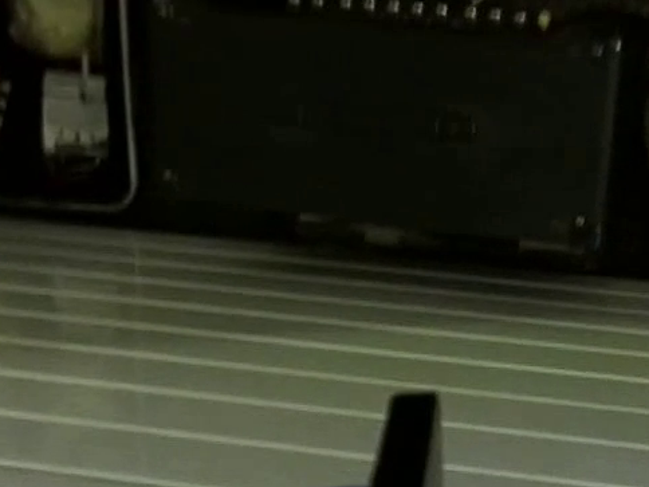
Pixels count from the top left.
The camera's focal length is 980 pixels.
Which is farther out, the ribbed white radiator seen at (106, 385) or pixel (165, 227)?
Pixel (165, 227)
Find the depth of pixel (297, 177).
Approximately 103.1 cm
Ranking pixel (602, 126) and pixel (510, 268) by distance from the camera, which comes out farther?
Pixel (510, 268)
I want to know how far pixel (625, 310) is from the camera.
Approximately 106.9 cm
